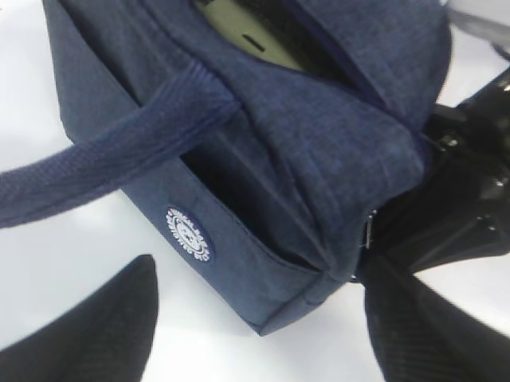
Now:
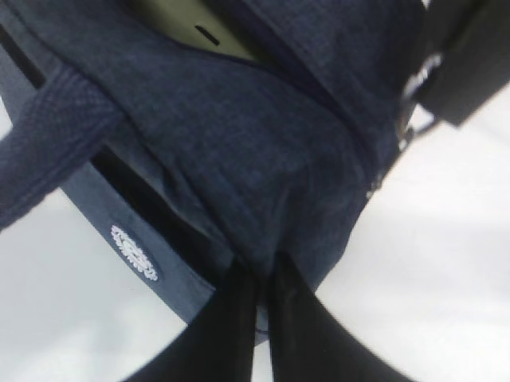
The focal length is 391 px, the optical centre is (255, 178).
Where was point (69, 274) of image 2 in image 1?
[98, 259]
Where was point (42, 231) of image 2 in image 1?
[76, 217]
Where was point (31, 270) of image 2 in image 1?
[64, 251]
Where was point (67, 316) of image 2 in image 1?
hidden
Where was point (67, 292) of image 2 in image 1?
[95, 275]
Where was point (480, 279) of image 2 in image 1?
[482, 301]
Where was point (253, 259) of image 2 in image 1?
on the gripper
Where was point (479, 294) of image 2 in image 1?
[480, 314]
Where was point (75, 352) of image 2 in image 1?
hidden
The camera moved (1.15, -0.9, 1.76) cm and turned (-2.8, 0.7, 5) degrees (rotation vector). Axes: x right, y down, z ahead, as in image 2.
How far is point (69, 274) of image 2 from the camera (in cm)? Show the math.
Match in image 1: (98, 259)
Lens distortion: small
Corrected for the turn = (98, 259) rotated by (2.8, -0.7, -5) degrees = (101, 253)
Parallax in x = 101 - 69 = 32 px
Pixels from centre = 101 - 255 = -154 px
Depth = (focal length * move right - pixels from centre * move ahead) / parallax = (391 * 1.15 - (-154) * 1.76) / 32 = (449.65 - (-271.04)) / 32 = 720.69 / 32 = 22.5 cm
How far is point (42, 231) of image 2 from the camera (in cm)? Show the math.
Match in image 1: (76, 217)
Lens distortion: small
Corrected for the turn = (76, 217) rotated by (2.8, -0.7, -5) degrees = (74, 214)
Parallax in x = 74 - 42 = 32 px
Pixels from centre = 74 - 255 = -181 px
Depth = (focal length * move right - pixels from centre * move ahead) / parallax = (391 * 1.15 - (-181) * 1.76) / 32 = (449.65 - (-318.56)) / 32 = 768.21 / 32 = 24.0 cm
